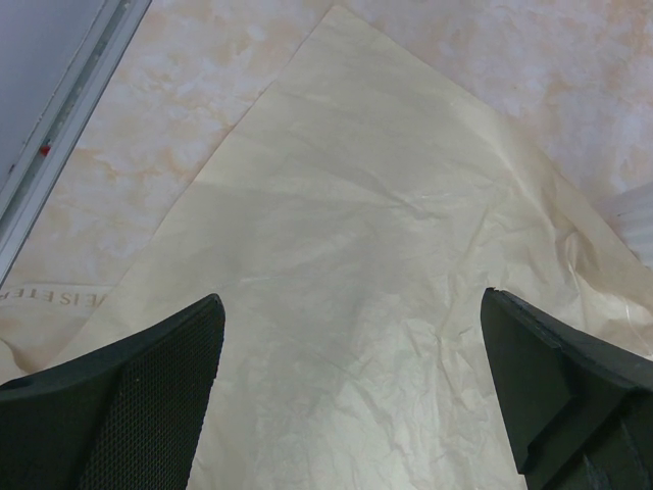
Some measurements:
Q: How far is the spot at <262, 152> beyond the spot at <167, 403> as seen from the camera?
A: roughly 26.0 centimeters
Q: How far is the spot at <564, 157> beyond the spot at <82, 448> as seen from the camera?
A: roughly 32.6 centimeters
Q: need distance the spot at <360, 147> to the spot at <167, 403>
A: roughly 30.4 centimeters
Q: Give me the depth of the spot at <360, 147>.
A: roughly 37.6 centimeters
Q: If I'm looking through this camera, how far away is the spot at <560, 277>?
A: roughly 37.4 centimeters
